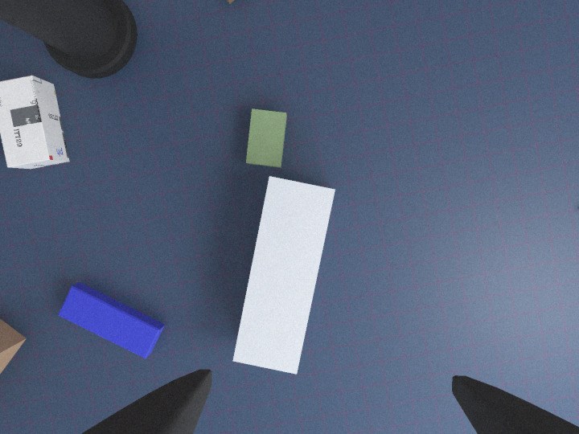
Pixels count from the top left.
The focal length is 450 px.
1. what correction lines the end effector up with the box at column 30, row 124? horizontal and vertical
(in inches) Count left and up as positive.
+10.6, +5.0
2. How far should you strafe to line up with the surface at column 21, row 156, in inches? Use signs: + is left.
+11.0
3. Am I, at my fingertips, closer than 5.3 in to the block at column 266, row 138? Reply YES or NO.
NO
4. Looking at this frame, should the TCP go left to align with the block at column 111, row 320? Reply YES or NO.
YES
5. Would the gripper still be short of the block at column 111, row 320 after advancing 20 in in the direction it points? Reply YES or NO.
NO
6. How big is the sideways gap from the hand to the block at column 283, row 274, and which way, in inches? Use signs: + is left.
+1.1
7. How far does the arm still need to advance before the fingertips are even with the surface at column 53, row 311, in inches?
13.0
8. Left or right: where is the surface at column 53, row 311 relative to the jaws?
left
